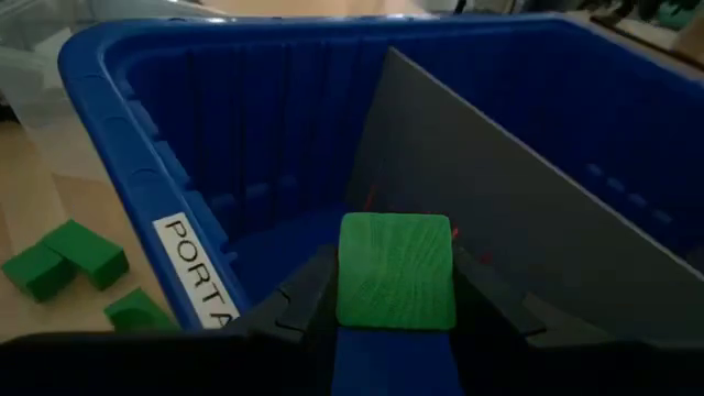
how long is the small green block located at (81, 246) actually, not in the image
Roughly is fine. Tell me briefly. 65 mm end to end.
